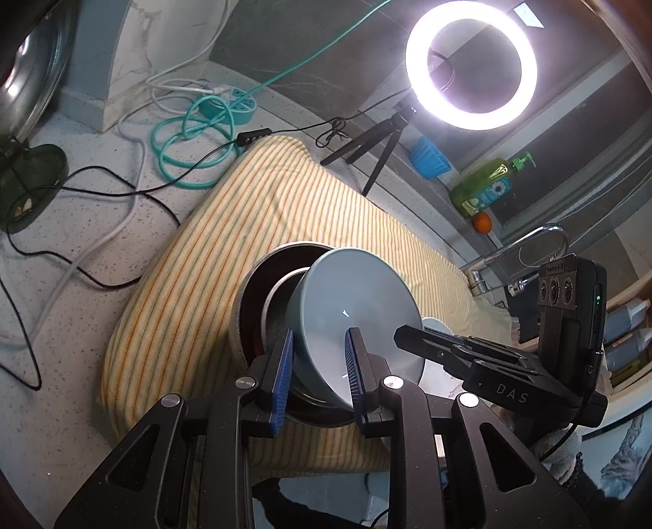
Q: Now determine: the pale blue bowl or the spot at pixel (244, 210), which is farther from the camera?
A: I think the spot at pixel (244, 210).
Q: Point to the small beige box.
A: I can't tell, because I don't see any small beige box.
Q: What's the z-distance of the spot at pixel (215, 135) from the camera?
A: It's 33.4 cm away.
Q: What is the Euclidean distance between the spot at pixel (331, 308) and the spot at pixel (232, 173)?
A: Estimated: 20.5 cm.
